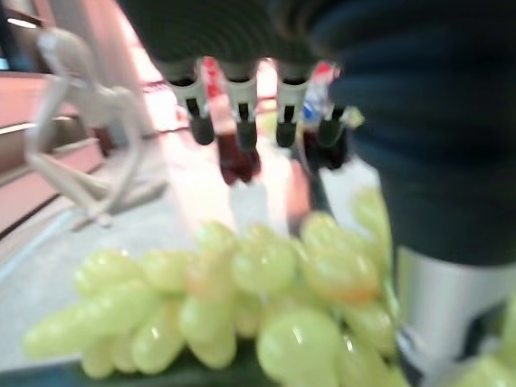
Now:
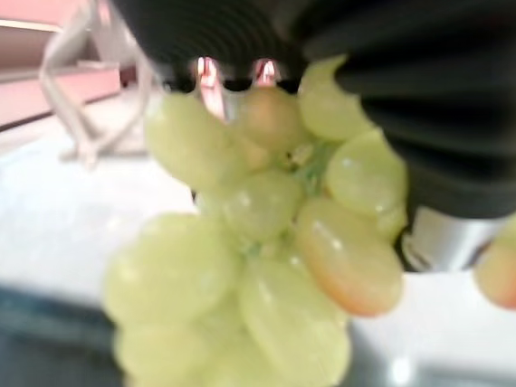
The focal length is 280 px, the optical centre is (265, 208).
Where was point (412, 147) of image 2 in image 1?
on the gripper
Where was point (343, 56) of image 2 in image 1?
on the gripper
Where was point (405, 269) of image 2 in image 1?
on the gripper
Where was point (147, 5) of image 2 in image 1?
on the gripper
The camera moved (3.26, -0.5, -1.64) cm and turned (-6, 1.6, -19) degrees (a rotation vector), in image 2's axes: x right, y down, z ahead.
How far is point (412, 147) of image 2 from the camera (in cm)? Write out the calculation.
In image 1: it moves with the camera, so can't triangulate
Depth ≈ 5.7 cm
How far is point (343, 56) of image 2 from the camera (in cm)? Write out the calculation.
In image 1: it moves with the camera, so can't triangulate
Depth ≈ 6.2 cm
